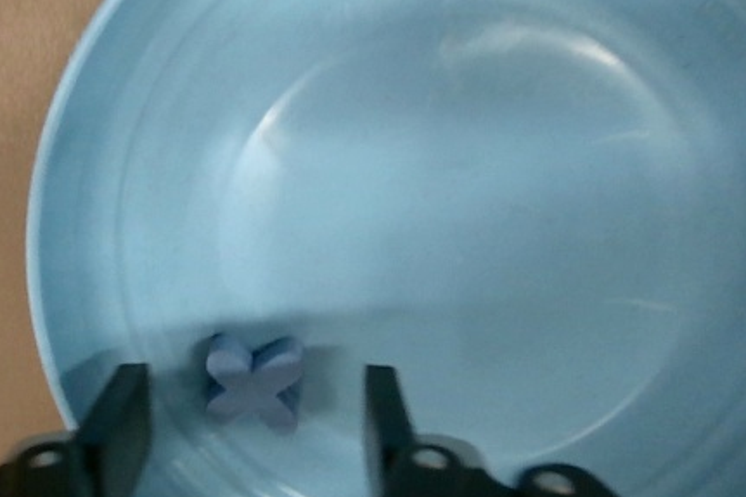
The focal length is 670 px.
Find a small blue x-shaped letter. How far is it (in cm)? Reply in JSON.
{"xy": [250, 383], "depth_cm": 16.8}
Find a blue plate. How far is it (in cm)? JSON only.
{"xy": [466, 101], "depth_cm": 15.8}
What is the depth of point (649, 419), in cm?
16.8
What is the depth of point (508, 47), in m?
0.155
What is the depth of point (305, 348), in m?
0.173
